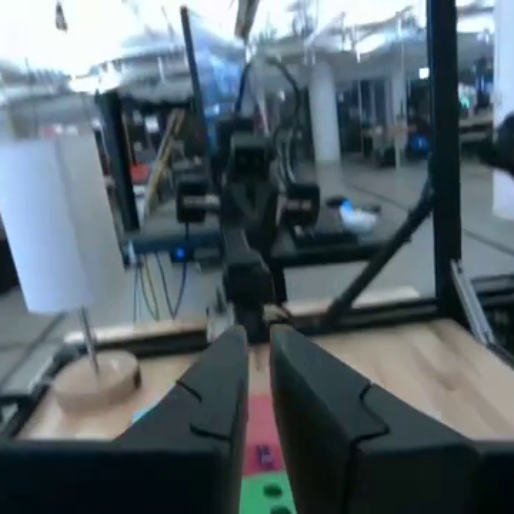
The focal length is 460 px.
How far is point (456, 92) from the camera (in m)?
0.732
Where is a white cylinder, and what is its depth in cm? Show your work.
Location: (321, 86)
Endpoints: (320, 62), (327, 161)
Size in the image = sqrt((327 - 320)^2 + (161 - 62)^2) = 99 px
Actual size: about 104.4 cm
Depth = focal length * actual size / size in the image = 460 * 104.4 / 99 = 485.1 cm
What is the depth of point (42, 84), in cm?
463.8
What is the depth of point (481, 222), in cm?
404.7
